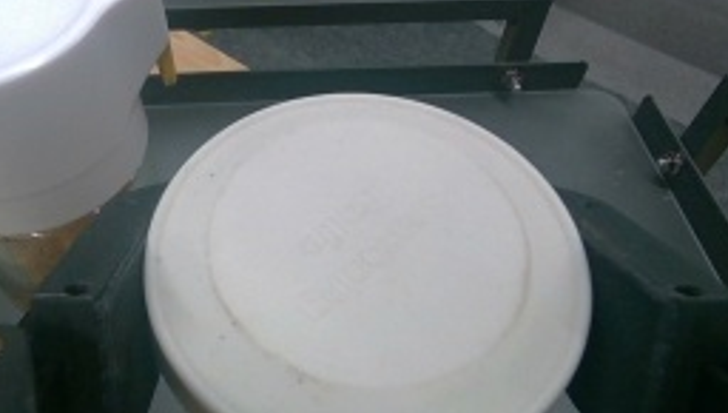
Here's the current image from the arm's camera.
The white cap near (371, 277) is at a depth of 80 mm.
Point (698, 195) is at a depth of 294 mm.
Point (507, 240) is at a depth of 85 mm.
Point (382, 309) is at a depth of 77 mm.
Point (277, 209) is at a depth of 85 mm.
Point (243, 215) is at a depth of 84 mm.
